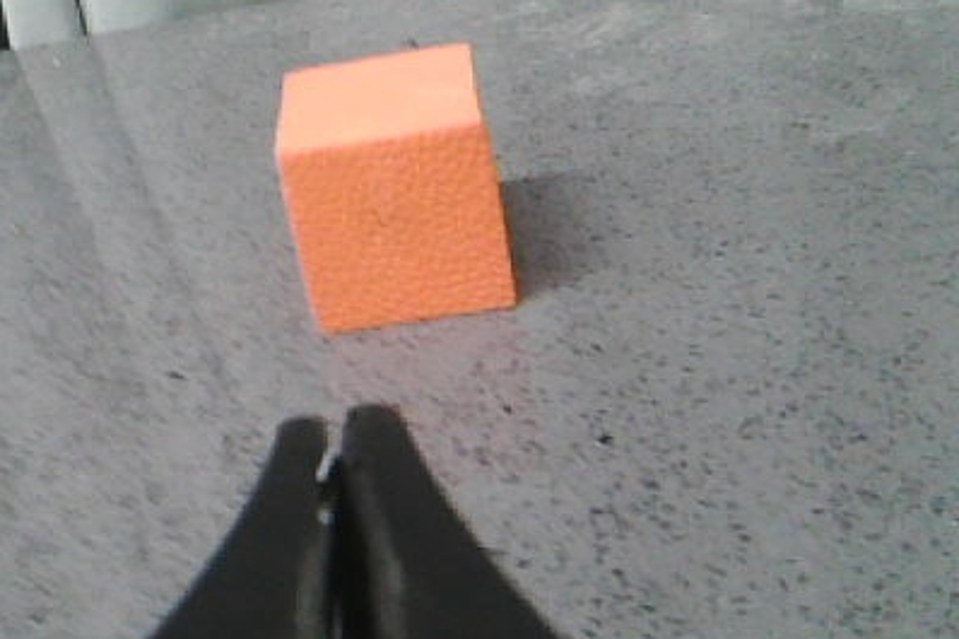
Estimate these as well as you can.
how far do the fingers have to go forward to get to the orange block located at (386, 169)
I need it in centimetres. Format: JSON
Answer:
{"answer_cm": 20.9}
